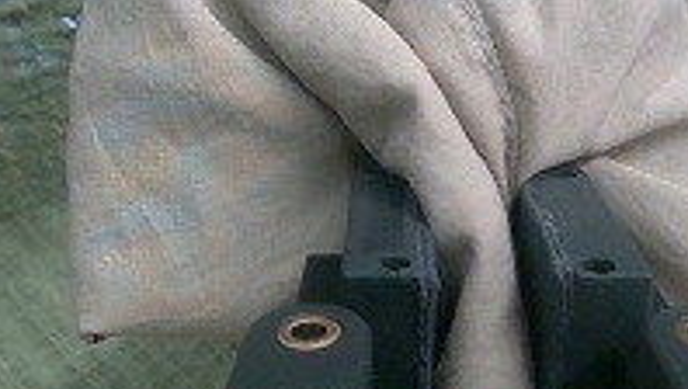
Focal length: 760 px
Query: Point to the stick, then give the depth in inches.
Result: I don't see a stick.
Query: Compute the depth of pixel column 634, row 276 in camera coordinates. Roughly is fine.
Result: 3 inches.
Query: distance camera the beige garment located at column 627, row 71
Roughly is fine.
Result: 4 inches.
